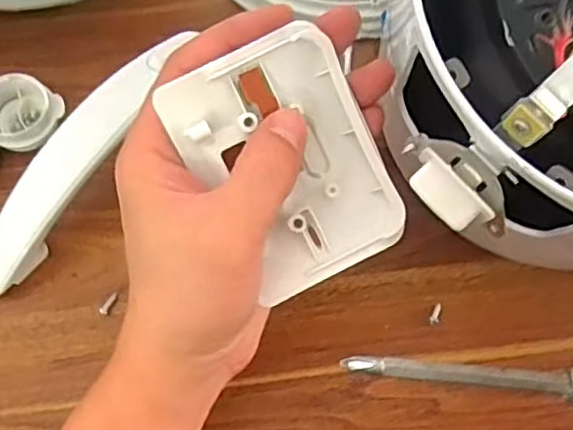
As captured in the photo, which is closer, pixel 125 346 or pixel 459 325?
pixel 125 346

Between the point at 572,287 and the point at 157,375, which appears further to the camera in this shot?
the point at 572,287

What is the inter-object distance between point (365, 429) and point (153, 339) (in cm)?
12.6

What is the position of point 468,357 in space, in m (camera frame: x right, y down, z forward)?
(0.093, 0.073, 0.335)

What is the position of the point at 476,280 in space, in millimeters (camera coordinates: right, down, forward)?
(101, 35, 349)

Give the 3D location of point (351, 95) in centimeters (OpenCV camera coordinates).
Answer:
(2.7, -4.9, 26.9)

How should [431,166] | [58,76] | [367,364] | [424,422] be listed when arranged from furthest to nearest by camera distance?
[58,76], [424,422], [431,166], [367,364]

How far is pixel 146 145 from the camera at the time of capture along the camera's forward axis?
0.854 feet

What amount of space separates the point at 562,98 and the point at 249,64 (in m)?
0.12

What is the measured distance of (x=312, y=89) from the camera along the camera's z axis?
0.887 feet

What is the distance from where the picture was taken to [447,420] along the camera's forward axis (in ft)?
1.07

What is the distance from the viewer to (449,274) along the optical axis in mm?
351

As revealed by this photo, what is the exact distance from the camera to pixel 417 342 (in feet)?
1.10

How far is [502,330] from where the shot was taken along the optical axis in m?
0.34

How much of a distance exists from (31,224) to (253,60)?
14.9 centimetres

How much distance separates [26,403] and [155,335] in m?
0.12

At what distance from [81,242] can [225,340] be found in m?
0.14

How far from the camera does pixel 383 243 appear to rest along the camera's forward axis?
0.27m

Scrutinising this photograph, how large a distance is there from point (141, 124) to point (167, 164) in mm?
20

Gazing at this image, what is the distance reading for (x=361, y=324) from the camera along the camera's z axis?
0.34 meters

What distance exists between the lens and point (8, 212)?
32.6cm

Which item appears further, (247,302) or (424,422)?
(424,422)

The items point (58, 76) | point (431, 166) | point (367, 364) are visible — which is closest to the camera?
point (367, 364)
